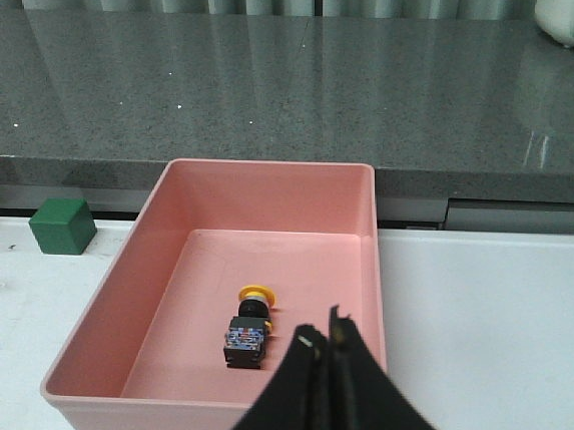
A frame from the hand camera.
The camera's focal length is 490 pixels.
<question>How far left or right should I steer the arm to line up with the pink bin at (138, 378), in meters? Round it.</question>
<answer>Roughly 0.17 meters to the left.</answer>
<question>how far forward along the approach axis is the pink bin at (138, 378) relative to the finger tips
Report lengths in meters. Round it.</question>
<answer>Something like 0.28 meters.</answer>
